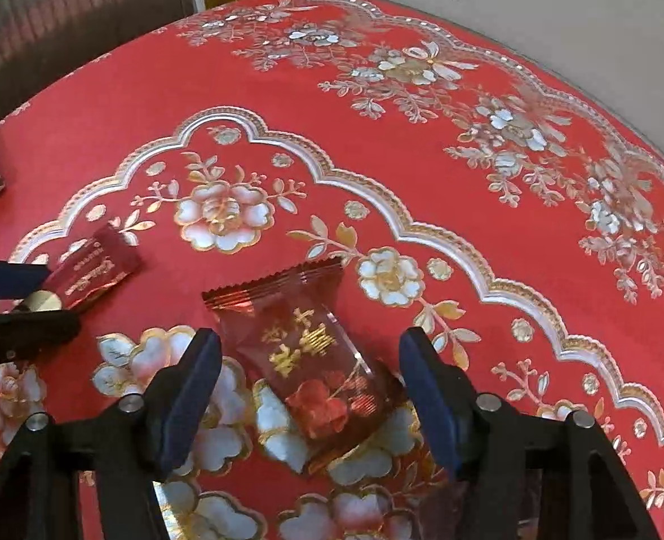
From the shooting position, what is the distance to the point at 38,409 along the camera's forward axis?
0.344ft

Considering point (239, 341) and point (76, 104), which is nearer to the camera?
point (239, 341)

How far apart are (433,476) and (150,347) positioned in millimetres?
124

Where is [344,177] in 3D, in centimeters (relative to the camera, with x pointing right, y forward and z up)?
(0.7, 18.0, 4.9)

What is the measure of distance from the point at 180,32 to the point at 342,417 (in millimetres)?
396

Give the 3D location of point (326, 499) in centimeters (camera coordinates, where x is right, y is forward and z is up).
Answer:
(0.0, 10.6, -8.3)

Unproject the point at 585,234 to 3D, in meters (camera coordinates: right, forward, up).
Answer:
(0.158, 0.173, 0.018)

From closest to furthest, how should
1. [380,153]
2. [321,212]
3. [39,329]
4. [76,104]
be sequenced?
[39,329] → [321,212] → [380,153] → [76,104]

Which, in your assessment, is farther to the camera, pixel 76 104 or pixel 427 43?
pixel 427 43

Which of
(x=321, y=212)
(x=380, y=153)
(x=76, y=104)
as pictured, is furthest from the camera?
(x=76, y=104)

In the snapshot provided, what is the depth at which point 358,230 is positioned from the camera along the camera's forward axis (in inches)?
6.43

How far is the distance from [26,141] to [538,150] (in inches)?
16.20

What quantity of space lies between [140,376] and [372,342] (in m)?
0.096

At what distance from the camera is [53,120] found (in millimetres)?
208

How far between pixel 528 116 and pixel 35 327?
34.2 centimetres

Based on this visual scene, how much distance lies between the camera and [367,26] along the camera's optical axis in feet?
0.977

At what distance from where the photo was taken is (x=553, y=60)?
0.928 ft

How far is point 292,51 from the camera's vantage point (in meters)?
0.257

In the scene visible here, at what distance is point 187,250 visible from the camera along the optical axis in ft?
0.499

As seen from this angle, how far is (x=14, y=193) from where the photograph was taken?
0.166 m

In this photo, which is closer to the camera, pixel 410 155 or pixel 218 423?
pixel 218 423

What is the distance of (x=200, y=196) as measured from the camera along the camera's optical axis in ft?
0.553

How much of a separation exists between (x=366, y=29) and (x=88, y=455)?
38.2 centimetres
